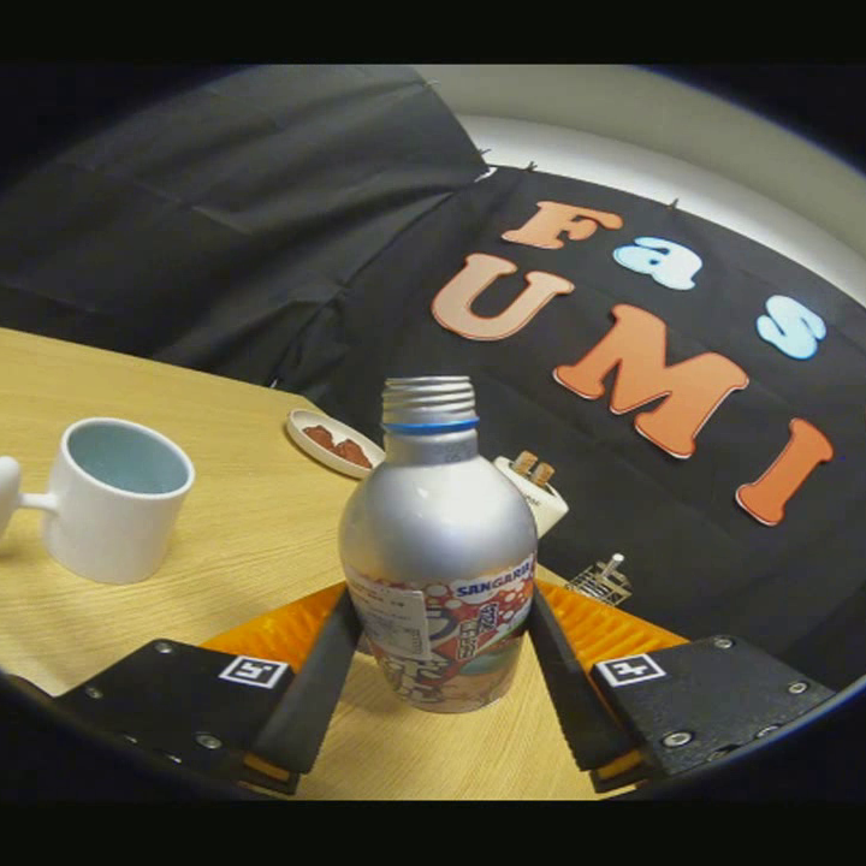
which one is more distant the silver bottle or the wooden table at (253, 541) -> The wooden table.
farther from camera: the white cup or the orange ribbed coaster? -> The white cup.
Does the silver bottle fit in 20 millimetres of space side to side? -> No.
